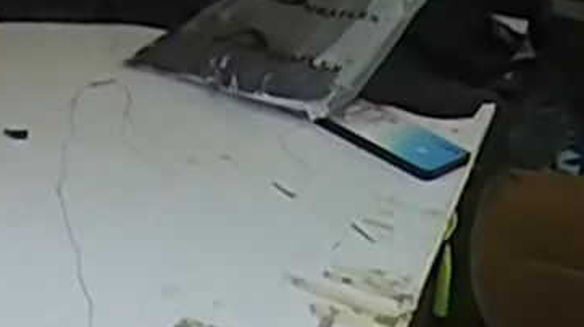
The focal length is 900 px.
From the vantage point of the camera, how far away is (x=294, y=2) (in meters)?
1.033

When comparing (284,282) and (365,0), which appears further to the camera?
(365,0)

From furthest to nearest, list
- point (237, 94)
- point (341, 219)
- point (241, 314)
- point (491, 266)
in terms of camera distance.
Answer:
1. point (491, 266)
2. point (237, 94)
3. point (341, 219)
4. point (241, 314)

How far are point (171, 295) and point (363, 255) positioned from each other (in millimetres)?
173

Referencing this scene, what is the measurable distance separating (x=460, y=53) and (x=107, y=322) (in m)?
0.708

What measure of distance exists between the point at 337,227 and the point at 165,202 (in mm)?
153

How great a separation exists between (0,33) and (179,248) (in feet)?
1.606

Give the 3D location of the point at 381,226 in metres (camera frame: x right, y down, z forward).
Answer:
(0.079, 0.056, 0.802)

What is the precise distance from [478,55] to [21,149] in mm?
604

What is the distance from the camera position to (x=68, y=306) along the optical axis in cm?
65.0

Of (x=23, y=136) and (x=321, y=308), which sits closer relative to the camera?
(x=321, y=308)

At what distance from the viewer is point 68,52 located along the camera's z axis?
1.042m

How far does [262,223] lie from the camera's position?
78.3 cm

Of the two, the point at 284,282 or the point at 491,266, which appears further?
the point at 491,266

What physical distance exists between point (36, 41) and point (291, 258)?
500 mm

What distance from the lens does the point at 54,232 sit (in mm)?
729

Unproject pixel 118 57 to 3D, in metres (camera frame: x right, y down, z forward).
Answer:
(-0.201, -0.123, 1.036)

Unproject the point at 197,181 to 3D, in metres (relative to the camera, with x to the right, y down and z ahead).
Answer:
(-0.087, 0.016, 0.832)

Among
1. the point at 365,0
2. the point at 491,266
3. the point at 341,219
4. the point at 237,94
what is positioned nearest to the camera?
the point at 341,219

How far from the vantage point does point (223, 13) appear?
42.24 inches

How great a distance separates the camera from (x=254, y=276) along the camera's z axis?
0.714 meters

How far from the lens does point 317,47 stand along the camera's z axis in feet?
3.426

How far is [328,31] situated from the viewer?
1036 millimetres
